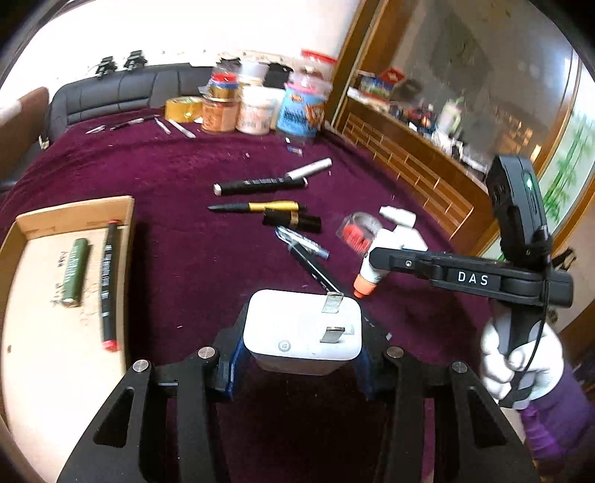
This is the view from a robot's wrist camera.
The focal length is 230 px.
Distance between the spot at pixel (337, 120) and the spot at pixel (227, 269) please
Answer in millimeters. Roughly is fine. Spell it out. one thousand five hundred thirty millimetres
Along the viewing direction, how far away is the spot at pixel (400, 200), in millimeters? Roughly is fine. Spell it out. four hundred thirty-eight millimetres
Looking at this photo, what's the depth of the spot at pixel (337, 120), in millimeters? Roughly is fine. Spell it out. one thousand three hundred eighty-nine millimetres
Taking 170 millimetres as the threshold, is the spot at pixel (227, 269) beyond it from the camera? yep
